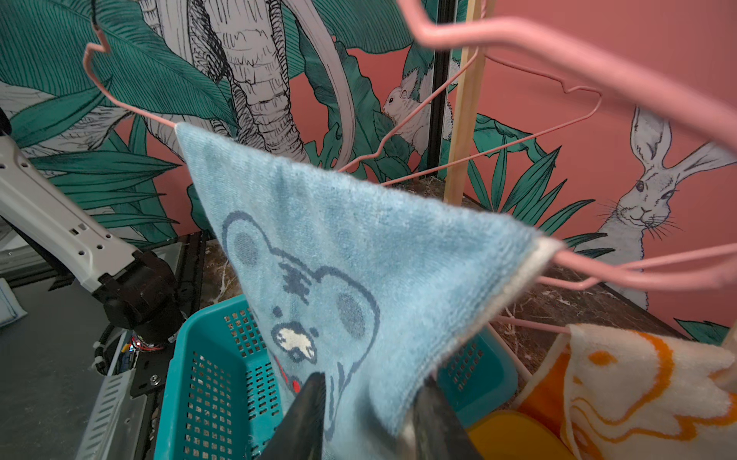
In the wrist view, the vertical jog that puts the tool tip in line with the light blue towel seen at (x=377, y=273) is 33 mm up.
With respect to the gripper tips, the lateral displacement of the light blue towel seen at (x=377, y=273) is 4 mm right.
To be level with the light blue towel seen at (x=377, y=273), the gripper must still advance 18 mm.
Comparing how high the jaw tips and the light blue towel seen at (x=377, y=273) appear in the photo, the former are lower.
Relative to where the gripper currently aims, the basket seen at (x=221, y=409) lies 184 mm left and 240 mm down.
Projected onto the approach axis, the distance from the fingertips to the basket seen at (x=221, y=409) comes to 136 mm.
